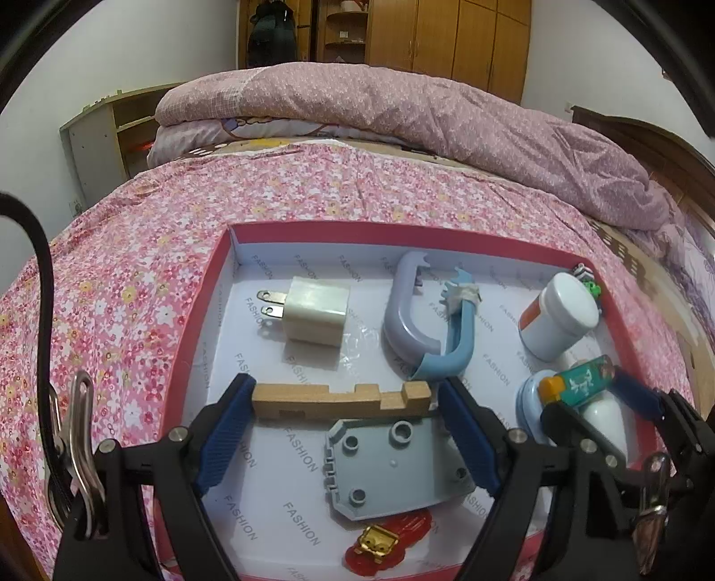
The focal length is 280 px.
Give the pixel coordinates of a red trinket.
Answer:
(389, 541)

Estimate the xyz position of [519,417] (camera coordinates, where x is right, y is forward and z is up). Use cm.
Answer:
(9.3, 11.8, -6.1)

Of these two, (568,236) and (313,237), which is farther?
(568,236)

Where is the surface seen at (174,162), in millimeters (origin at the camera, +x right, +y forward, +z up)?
(-279, 335, 232)

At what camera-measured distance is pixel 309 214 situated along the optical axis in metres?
0.23

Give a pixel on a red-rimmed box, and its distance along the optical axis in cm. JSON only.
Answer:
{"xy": [210, 286], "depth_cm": 12.7}

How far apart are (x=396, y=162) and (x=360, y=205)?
192 mm

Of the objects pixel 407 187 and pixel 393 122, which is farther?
pixel 393 122

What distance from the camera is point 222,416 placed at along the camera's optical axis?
0.08 meters

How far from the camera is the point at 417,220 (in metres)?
0.23

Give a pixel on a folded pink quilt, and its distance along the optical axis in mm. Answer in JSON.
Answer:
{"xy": [402, 112], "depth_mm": 473}

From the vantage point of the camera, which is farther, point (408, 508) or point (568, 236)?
point (568, 236)

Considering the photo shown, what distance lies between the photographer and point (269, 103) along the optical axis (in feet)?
1.55

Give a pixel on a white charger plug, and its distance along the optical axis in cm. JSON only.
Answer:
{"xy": [315, 315], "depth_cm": 11.9}

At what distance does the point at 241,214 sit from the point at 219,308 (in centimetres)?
12.4

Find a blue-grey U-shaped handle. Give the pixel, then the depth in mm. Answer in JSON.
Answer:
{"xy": [403, 320], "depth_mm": 128}

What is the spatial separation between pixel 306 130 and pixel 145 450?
2.129 feet

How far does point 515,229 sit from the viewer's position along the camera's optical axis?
253mm

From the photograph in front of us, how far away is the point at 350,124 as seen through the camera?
0.51 metres

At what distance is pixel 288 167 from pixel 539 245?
290 millimetres

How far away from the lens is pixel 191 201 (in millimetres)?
247

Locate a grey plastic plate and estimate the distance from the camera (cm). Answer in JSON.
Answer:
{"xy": [393, 469], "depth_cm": 10.0}

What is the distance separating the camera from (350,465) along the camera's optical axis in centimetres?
10.0
